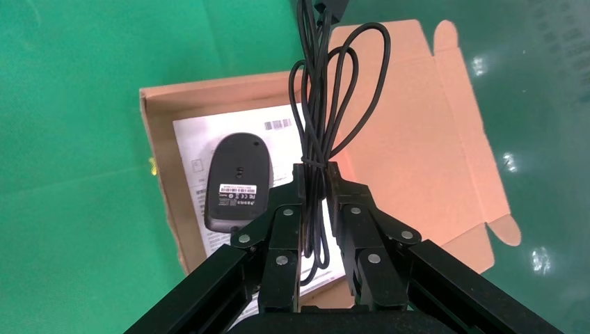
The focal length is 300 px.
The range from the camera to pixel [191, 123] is 30.1 centimetres.
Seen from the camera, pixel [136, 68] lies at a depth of 29.5 centimetres.
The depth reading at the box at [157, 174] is 27.7 centimetres.
